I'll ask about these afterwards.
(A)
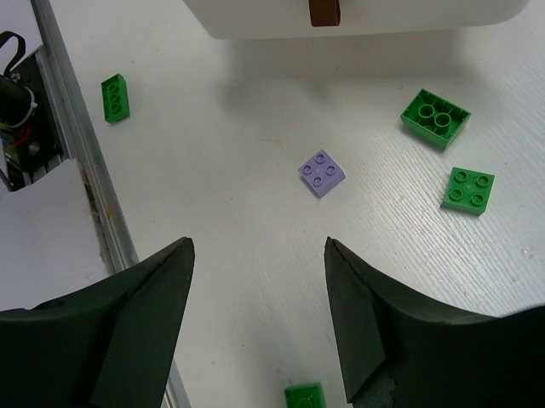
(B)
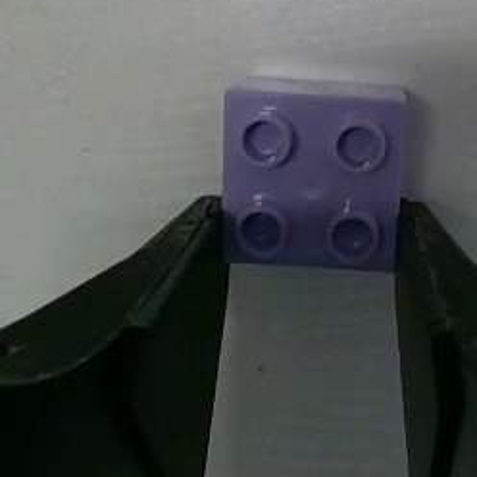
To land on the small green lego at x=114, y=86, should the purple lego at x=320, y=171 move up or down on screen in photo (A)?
Up
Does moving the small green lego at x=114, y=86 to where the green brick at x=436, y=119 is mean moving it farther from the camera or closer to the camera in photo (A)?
Closer
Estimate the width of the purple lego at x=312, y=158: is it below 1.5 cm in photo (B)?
No
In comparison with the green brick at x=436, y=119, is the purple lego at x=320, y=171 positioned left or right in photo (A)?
Left
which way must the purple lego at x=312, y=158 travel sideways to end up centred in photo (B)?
Left
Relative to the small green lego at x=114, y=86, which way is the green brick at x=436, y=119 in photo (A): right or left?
Right
